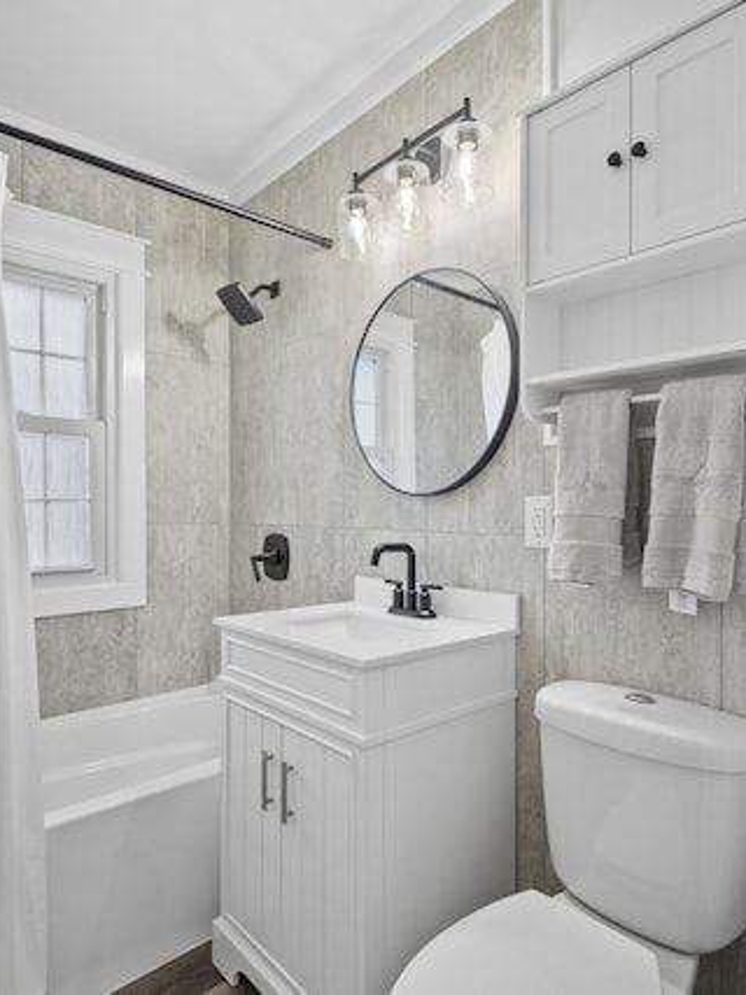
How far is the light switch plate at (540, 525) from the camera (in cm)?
157.4
